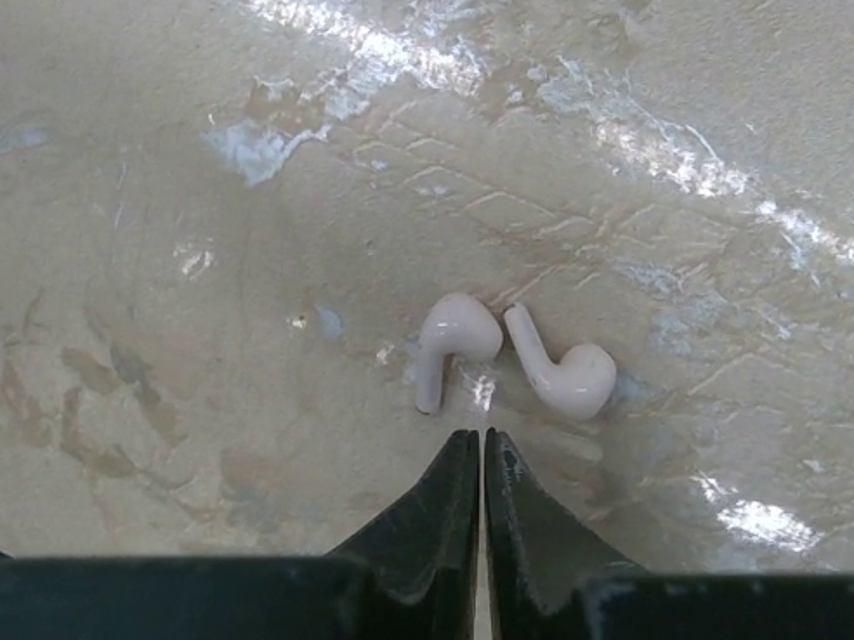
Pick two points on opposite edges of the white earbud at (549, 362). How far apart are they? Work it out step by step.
Real size ≈ 2.5 cm
Edge pixels: (514, 344), (610, 395)
Size in the image = √((610 − 514)² + (395 − 344)²) = 109 px
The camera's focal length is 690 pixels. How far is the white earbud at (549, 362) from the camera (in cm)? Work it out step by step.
Depth = focal length × real size / size in the image = 690 × 2.5 / 109 = 15.8 cm
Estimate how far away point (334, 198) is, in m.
0.17
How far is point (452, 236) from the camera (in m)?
0.17
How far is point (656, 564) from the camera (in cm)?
16.9
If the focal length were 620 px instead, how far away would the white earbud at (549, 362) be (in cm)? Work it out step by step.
Depth = focal length × real size / size in the image = 620 × 2.5 / 109 = 14.2 cm
